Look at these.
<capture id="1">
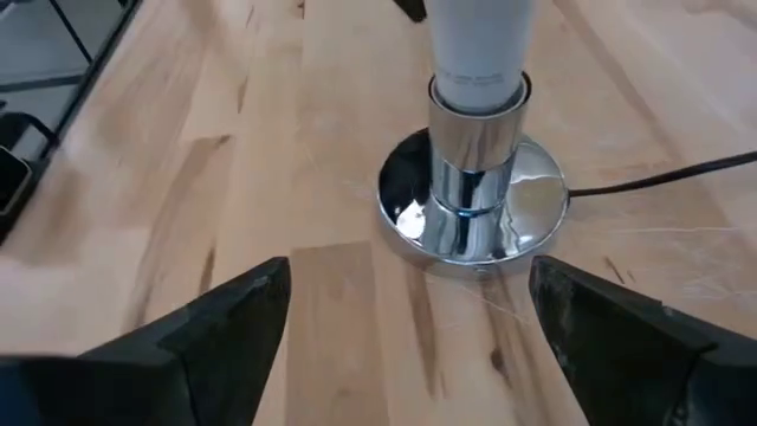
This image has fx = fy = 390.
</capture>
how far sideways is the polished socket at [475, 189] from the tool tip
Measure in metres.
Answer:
right 0.037
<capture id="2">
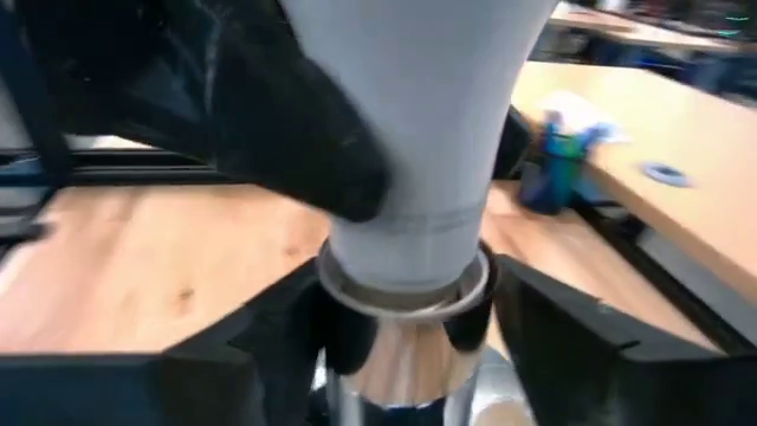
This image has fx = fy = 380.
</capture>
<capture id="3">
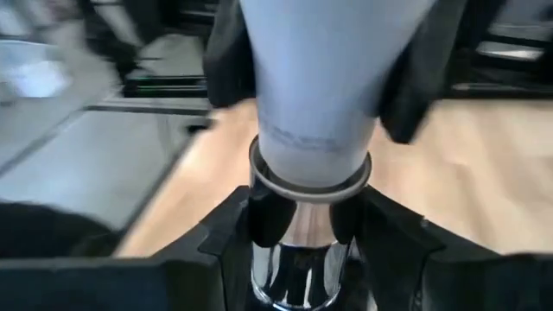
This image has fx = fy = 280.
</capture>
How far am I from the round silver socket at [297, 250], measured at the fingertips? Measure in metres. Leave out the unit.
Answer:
0.023
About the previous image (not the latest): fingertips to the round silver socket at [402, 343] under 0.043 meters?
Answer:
yes
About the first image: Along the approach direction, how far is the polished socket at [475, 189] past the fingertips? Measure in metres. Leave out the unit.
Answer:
0.082
